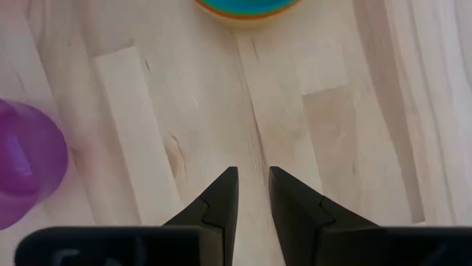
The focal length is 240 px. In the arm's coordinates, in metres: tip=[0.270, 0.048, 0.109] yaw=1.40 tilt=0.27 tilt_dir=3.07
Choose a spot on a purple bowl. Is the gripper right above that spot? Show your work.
Purple bowl: at (26, 166)
Where the gripper would land: (249, 142)
Gap right in the picture ≈ -0.220 m
Gap up in the picture ≈ -0.026 m
Picture right, in the arm's axes = (cos(yaw), sin(yaw)) = (cos(1.40), sin(1.40)) = (0.170, 0.985)
Picture up, in the arm's axes = (-sin(yaw), cos(yaw)) = (-0.985, 0.170)
Move = gap right · picture right + gap up · picture up = -0.220 · (0.170, 0.985) + (-0.026) · (-0.985, 0.170) = (-0.012, -0.221) m
Target = tip + move = (0.270, 0.048) + (-0.012, -0.221) = (0.258, -0.173) m
Length of the move = √((-0.012)² + (-0.221)²) = 0.221 m
Lined up (within 0.02 m)? 0.221 ≥ 0.02, so no
